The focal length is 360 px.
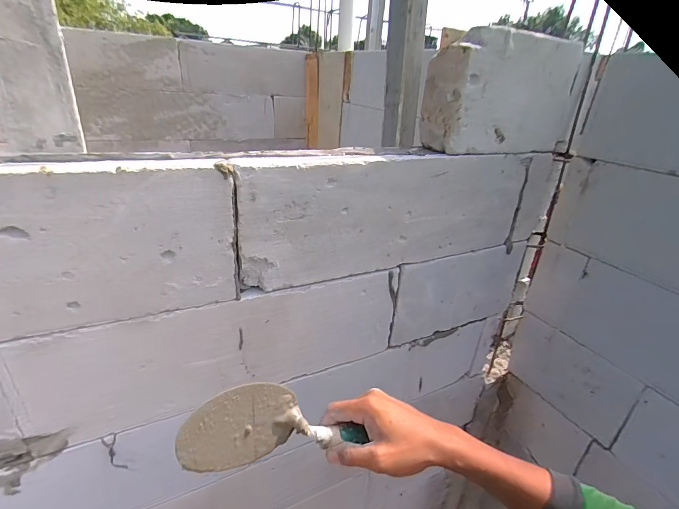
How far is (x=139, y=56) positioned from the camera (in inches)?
54.56

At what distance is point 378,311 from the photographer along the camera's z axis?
2.283 feet

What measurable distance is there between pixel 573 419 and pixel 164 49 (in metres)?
1.798

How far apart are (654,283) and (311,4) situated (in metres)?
1.696

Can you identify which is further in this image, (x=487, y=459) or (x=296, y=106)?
(x=296, y=106)

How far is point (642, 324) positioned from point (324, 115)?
144.1 cm

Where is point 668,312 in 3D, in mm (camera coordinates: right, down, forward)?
(684, 120, 756)

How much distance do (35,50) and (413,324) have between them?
2.352 feet

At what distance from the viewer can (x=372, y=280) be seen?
2.130 ft

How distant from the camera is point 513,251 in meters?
0.806

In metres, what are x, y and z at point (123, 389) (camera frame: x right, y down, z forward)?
(-0.311, 0.194, 0.524)

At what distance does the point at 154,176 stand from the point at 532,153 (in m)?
0.670

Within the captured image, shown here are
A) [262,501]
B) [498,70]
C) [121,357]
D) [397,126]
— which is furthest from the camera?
[262,501]

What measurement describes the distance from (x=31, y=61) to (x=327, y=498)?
1.500 meters

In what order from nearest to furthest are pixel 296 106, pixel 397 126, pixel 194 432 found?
pixel 194 432 → pixel 397 126 → pixel 296 106

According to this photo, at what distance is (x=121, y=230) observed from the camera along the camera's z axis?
43.1 centimetres

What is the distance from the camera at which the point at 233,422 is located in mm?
385

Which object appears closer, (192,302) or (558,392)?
(192,302)

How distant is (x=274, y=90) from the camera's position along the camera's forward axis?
5.398 ft

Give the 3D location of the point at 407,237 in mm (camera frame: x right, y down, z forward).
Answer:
(120, -30, 647)

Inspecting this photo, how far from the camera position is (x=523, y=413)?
991mm

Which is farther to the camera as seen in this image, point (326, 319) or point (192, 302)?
point (326, 319)

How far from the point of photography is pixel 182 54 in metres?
1.441
